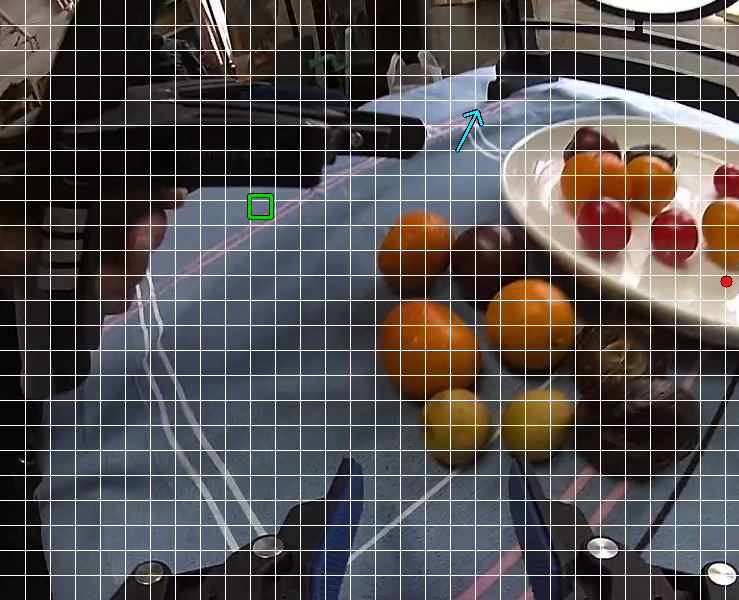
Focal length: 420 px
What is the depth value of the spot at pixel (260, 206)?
About 0.373 m.
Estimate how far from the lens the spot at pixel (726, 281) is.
About 0.164 m.
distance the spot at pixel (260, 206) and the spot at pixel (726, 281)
About 0.367 m.
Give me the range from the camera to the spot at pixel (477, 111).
About 0.438 m.
